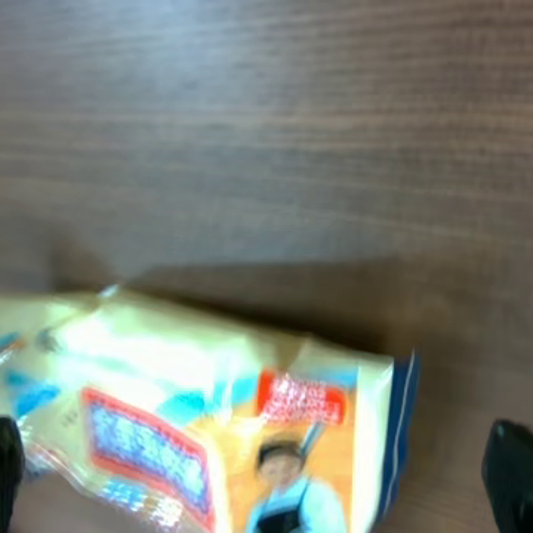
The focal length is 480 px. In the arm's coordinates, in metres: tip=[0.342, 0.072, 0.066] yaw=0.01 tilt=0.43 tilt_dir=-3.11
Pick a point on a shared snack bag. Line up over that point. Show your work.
Shared snack bag: at (216, 421)
Going straight down, the gripper lands at: (356, 276)
Error right in the picture: about -0.029 m
Error up in the picture: about -0.039 m
Picture right, in the arm's axes = (cos(yaw), sin(yaw)) = (cos(0.01), sin(0.01)) = (1.000, 0.010)
Picture up, in the arm's axes = (-sin(yaw), cos(yaw)) = (-0.010, 1.000)
Move = error right * picture right + error up * picture up = -0.029 * (1.000, 0.010) + (-0.039) * (-0.010, 1.000) = (-0.029, -0.039) m
New position = tip + move = (0.342, 0.072) + (-0.029, -0.039) = (0.313, 0.033) m
Distance to move = sqrt((-0.029)^2 + (-0.039)^2) = 0.049 m
Already lined up (within 0.02 m)? 0.049 >= 0.02, so no
